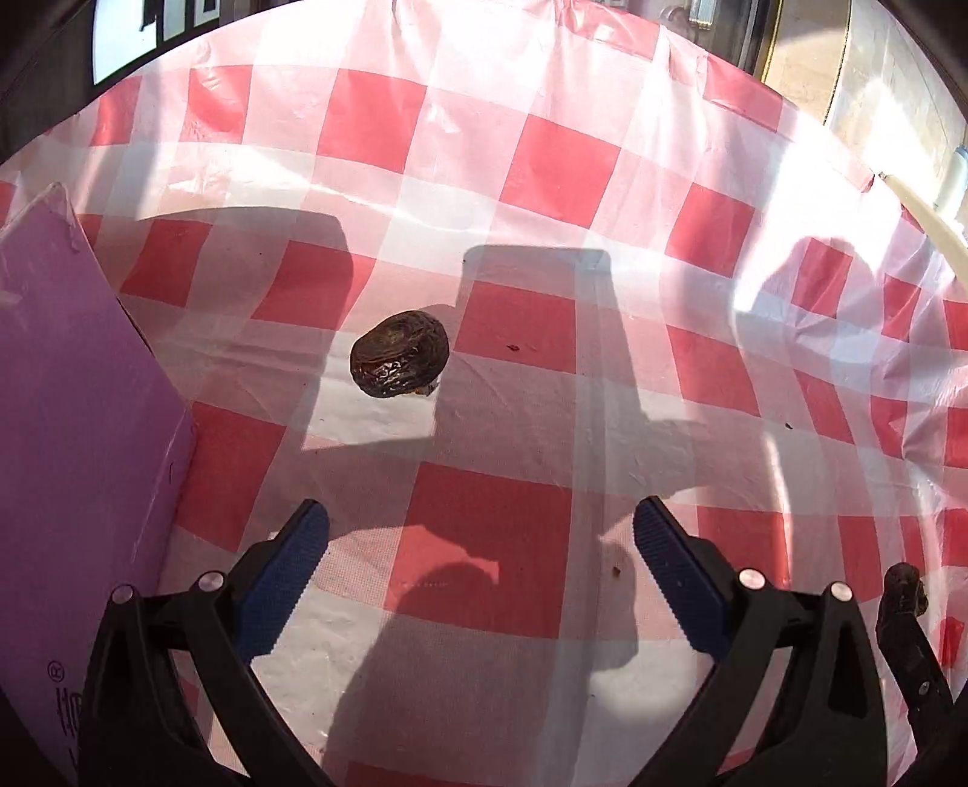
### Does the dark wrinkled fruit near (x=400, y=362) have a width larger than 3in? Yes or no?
no

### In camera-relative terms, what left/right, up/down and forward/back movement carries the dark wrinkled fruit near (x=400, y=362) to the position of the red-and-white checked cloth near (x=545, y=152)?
right by 2.4in, up by 4.7in, forward by 1.5in

